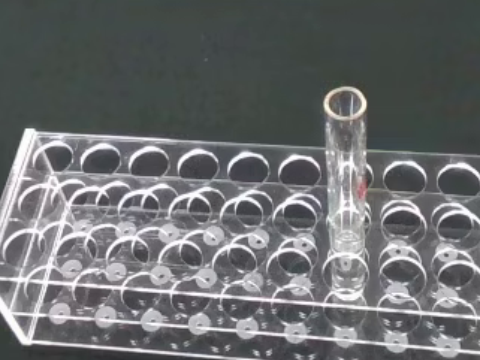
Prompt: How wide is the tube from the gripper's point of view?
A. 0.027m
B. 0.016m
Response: B.

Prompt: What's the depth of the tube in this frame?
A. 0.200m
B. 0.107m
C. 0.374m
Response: C.

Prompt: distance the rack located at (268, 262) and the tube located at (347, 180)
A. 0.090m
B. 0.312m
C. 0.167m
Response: A.

